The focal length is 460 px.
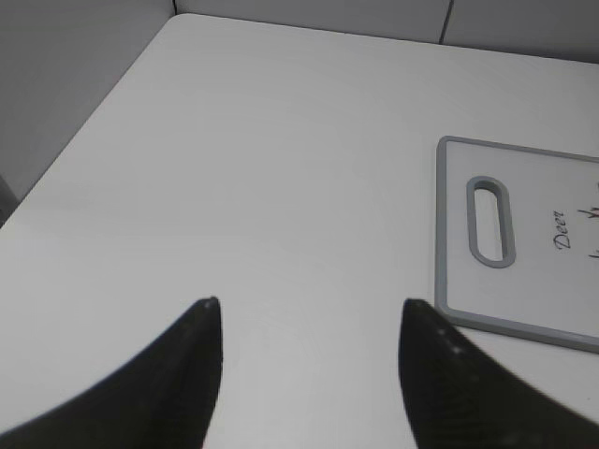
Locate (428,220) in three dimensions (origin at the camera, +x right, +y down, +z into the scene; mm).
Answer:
(122, 11, 447)

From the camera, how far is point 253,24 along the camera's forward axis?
69.0 centimetres

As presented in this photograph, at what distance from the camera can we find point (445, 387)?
0.086 metres

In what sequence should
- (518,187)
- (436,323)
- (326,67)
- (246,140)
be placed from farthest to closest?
(326,67)
(246,140)
(518,187)
(436,323)

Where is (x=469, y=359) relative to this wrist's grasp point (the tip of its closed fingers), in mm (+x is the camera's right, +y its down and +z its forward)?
(29, -4, -34)

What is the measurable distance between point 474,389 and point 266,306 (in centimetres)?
31.6

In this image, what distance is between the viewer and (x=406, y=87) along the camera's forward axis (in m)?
0.591

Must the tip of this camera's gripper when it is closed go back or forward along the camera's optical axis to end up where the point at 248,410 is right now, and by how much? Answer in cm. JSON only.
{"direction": "forward", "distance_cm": 20.9}

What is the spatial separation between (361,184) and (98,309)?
0.271 m

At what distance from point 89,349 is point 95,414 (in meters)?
0.325

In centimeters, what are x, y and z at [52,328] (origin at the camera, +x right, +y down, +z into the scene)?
(-19.7, 9.4, 36.6)

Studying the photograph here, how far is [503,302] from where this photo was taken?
385 millimetres

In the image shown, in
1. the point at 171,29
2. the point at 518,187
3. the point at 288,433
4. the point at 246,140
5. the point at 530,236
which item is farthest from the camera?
the point at 171,29

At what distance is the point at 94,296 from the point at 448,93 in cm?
46.5

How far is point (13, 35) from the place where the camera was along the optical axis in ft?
1.356

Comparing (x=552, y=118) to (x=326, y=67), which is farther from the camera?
(x=326, y=67)

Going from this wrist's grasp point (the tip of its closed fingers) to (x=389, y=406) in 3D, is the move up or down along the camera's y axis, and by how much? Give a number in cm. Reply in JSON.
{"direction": "down", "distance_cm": 10.9}

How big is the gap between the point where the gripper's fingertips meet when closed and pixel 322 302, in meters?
0.270

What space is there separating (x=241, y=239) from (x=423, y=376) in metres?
0.338

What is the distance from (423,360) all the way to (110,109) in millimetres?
538

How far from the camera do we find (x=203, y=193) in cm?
46.5

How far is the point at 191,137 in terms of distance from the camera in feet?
1.703

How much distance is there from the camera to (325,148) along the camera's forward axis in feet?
1.683

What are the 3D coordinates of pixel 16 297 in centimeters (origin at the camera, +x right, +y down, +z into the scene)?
(-23.6, 7.3, 38.3)

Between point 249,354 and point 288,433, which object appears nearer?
point 288,433

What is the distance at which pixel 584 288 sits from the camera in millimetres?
396

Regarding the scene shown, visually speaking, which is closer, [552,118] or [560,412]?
[560,412]
